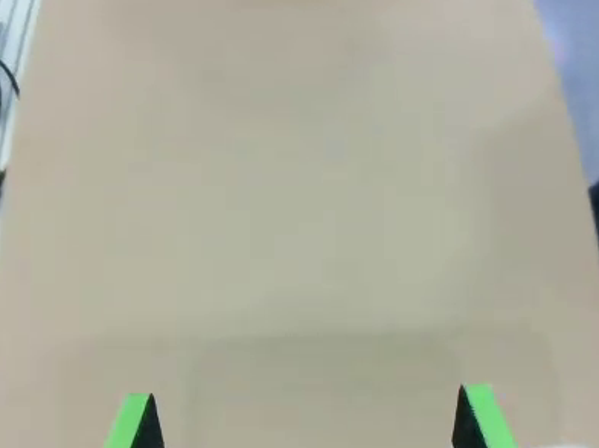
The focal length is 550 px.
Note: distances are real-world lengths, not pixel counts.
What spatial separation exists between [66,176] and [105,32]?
172 millimetres

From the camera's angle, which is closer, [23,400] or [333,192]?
[23,400]

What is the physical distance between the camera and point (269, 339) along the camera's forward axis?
1.533 ft

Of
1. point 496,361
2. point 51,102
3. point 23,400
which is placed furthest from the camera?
point 51,102

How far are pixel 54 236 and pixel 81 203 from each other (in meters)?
0.040

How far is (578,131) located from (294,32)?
1461 millimetres

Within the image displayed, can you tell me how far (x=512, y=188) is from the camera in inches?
21.06

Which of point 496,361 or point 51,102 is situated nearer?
point 496,361

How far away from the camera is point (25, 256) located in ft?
1.547

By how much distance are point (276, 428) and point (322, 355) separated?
7.4 cm

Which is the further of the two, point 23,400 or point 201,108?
point 201,108

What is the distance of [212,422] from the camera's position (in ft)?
1.442

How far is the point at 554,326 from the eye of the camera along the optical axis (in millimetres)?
492

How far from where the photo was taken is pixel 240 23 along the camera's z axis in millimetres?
573

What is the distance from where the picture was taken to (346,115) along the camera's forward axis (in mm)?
545

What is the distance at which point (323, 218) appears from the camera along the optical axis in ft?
1.664

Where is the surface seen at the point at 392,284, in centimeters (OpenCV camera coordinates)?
(8.3, 5.3, 49.2)

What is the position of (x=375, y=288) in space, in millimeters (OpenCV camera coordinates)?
(68, 57, 489)

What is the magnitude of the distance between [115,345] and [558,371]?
40.7 centimetres

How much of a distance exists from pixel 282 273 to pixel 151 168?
0.158 meters

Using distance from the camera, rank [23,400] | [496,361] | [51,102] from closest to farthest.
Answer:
[23,400] < [496,361] < [51,102]

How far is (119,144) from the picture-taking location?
20.31 inches

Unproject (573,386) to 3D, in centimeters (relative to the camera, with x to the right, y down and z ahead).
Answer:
(26.4, 15.3, 47.5)
